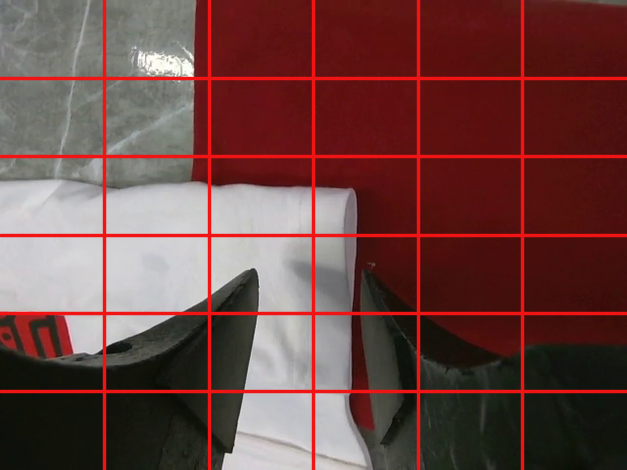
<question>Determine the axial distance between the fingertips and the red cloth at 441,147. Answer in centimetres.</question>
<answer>4.3</answer>
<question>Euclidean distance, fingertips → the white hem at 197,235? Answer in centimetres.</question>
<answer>6.6</answer>
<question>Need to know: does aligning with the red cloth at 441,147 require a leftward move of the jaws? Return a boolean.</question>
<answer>False</answer>
